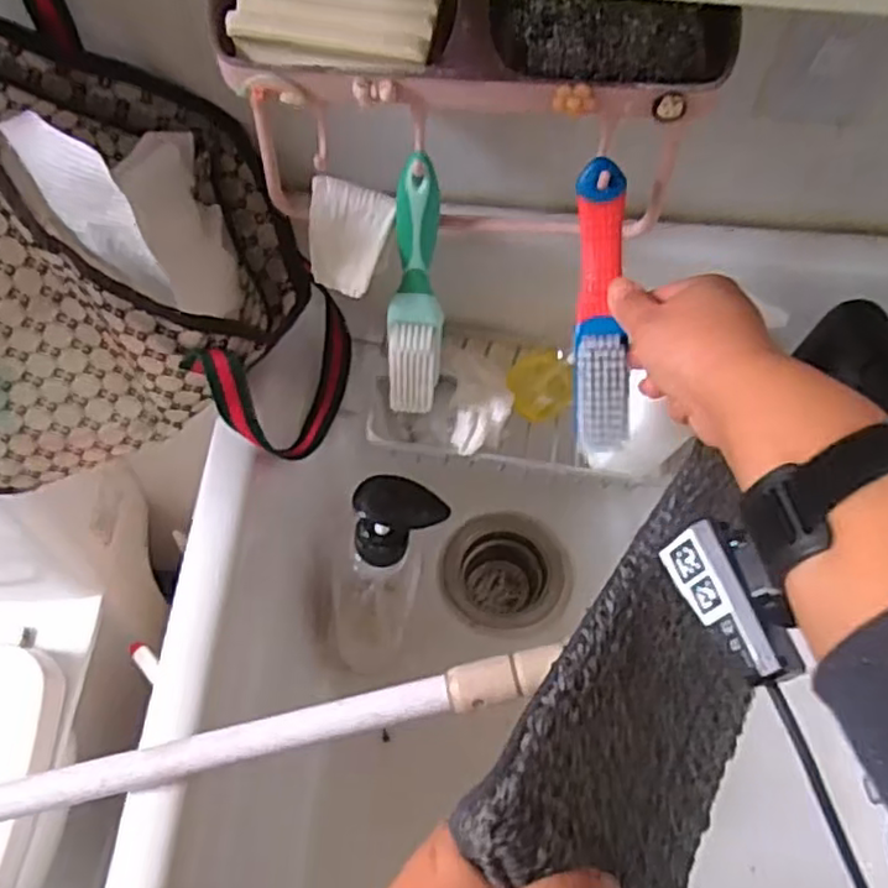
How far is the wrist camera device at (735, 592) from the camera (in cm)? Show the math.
Edges: (688, 526), (784, 679)
Actual span across the view ≈ 7.4 cm
Span in pixels = √((784 - 688)² + (679 - 526)²) = 181 px
Focal length ≈ 790 px
Depth = focal length × actual span / span in pixels = 790 × 7.4 / 181 = 32.3 cm
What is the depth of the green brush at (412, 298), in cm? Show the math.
Edges: (415, 151), (415, 415)
Actual span across the view ≈ 16.0 cm
Span in pixels = 415 - 151 = 264 px
Depth = focal length × actual span / span in pixels = 790 × 16.0 / 264 = 47.9 cm
